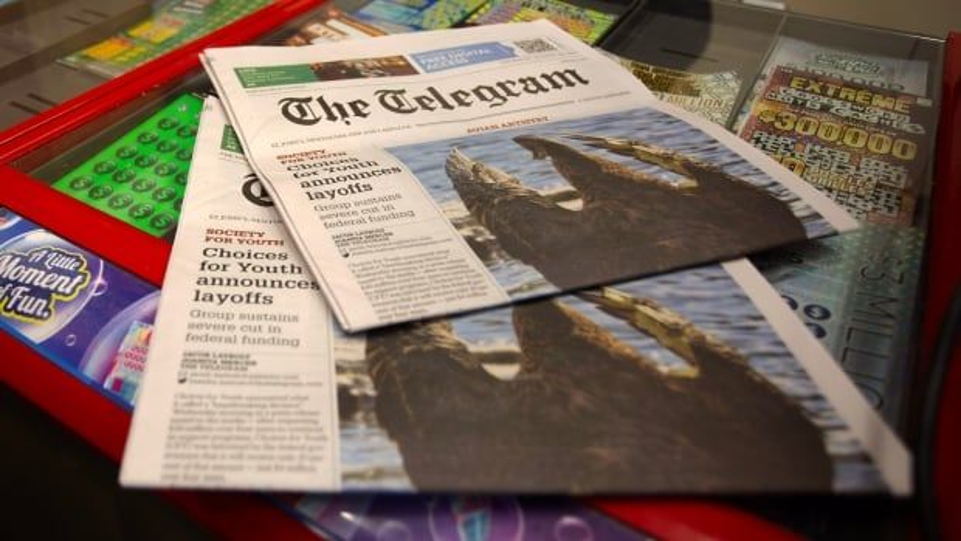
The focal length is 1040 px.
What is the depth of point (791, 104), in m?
0.56
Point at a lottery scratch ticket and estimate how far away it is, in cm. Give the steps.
Location: (847, 140)
Edge pixels: (760, 96), (921, 179)
Size in the image = √((921 - 760)² + (179 - 96)²) = 181 px
True size ≈ 9.2 cm
Depth = focal length · true size / size in the image = 1040 · 9.2 / 181 = 52.9 cm
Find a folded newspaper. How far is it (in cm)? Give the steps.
Location: (481, 377)
Edge pixels: (152, 346), (902, 445)
Size in the image = √((902 - 152)² + (445 - 346)²) = 757 px
True size ≈ 27.5 cm
Depth = focal length · true size / size in the image = 1040 · 27.5 / 757 = 37.8 cm
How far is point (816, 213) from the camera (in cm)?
45.6
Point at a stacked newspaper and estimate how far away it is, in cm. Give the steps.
Location: (468, 239)
Edge pixels: (177, 245), (909, 456)
Size in the image = √((909 - 177)² + (456 - 245)²) = 762 px
True size ≈ 30.2 cm
Depth = focal length · true size / size in the image = 1040 · 30.2 / 762 = 41.2 cm
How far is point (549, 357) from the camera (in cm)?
39.1
